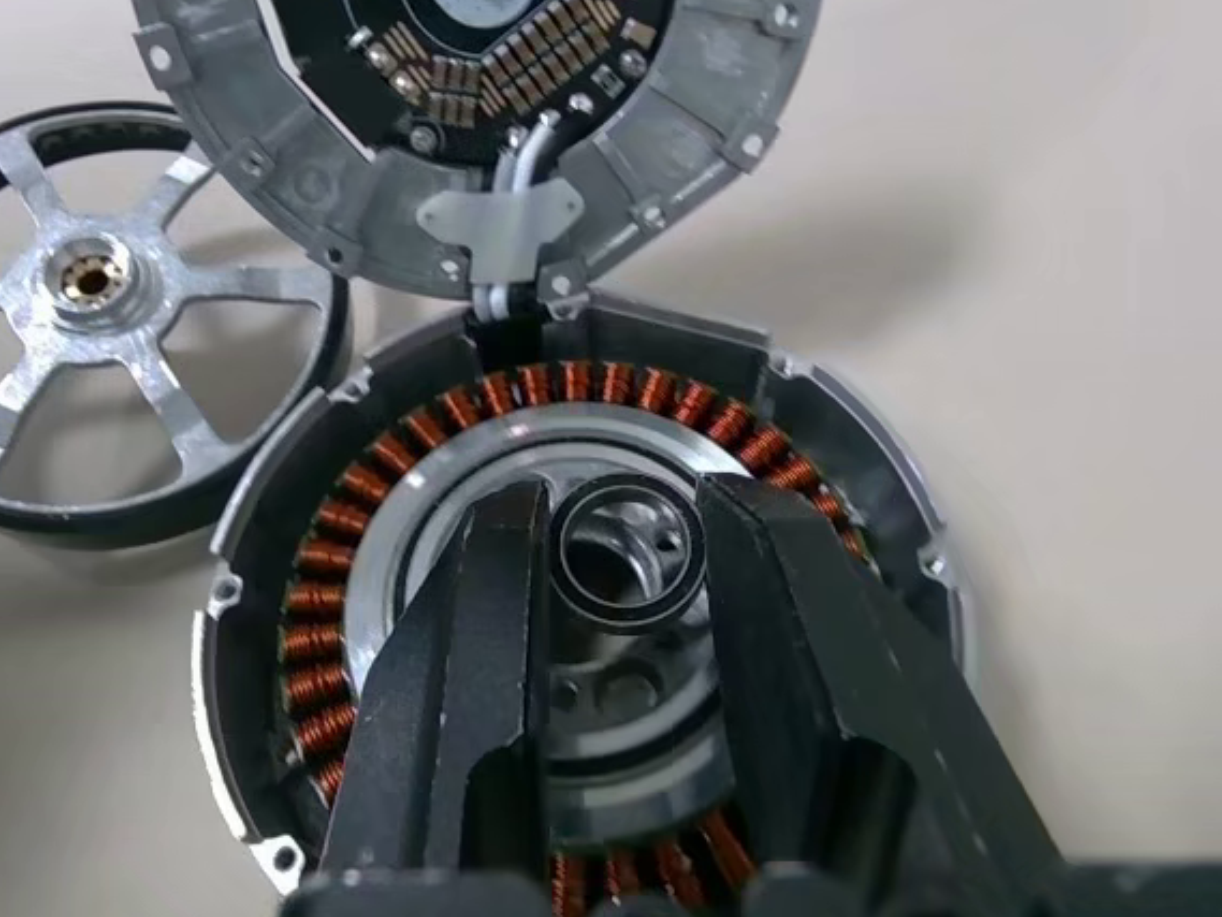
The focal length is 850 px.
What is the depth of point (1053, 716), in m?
0.12
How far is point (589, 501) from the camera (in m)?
0.10
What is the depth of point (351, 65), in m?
0.12
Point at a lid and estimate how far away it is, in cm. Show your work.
Pixel: (471, 97)
Edge pixels: (172, 99), (784, 99)
Size in the image = 784 - 172 = 612 px
Physical size ≈ 8.5 cm
Depth = focal length · physical size / size in the image = 850 · 8.5 / 612 = 11.8 cm
